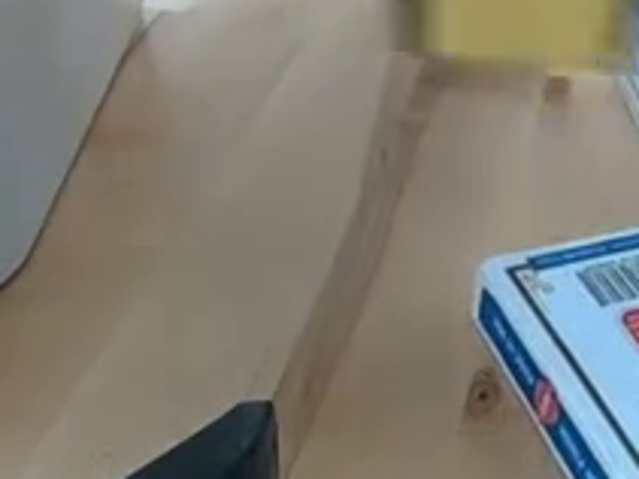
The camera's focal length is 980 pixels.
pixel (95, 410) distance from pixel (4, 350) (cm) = 3.1
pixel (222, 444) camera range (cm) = 9.4
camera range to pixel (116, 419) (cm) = 22.7
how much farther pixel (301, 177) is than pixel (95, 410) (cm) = 6.8
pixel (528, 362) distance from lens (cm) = 21.9
